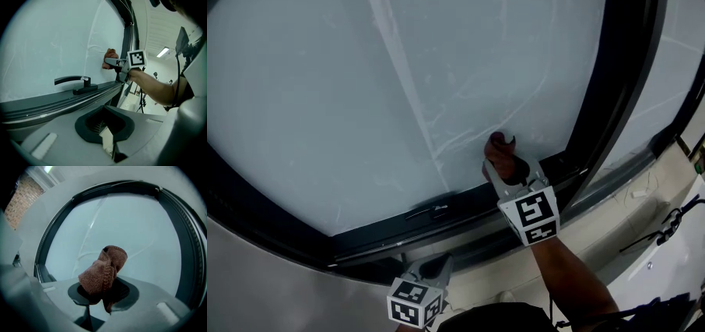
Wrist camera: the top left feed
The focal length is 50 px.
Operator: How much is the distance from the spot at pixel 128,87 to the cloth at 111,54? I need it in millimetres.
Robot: 2305 millimetres
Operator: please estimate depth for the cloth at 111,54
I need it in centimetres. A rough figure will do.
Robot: 23 centimetres
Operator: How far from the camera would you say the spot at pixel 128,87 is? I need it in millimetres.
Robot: 2184 millimetres
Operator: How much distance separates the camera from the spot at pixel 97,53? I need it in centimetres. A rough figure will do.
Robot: 23 centimetres
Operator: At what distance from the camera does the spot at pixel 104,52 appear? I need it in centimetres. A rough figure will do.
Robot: 27 centimetres
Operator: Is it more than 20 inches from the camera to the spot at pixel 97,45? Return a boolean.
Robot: false
